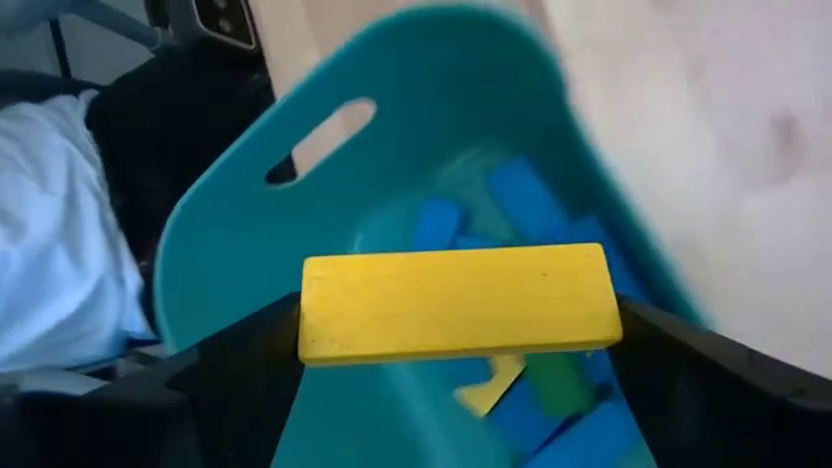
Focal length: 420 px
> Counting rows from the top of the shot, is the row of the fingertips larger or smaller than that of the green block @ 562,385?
The row number is smaller for the fingertips.
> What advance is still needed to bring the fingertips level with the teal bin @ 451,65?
6.5 cm ahead.
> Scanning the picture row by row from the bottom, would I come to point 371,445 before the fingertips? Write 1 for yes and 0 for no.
1.
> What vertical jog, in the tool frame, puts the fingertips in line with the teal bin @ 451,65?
The gripper's vertical error to the teal bin @ 451,65, expressed in its own frame, is 6.0 cm up.
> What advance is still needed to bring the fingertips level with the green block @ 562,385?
6.8 cm ahead.
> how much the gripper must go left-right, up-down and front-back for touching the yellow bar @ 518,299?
About 1.3 cm to the right, 0.8 cm up and 1.0 cm back.
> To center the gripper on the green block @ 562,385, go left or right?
Right for the green block @ 562,385.
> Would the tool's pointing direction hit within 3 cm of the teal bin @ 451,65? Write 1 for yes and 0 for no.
0
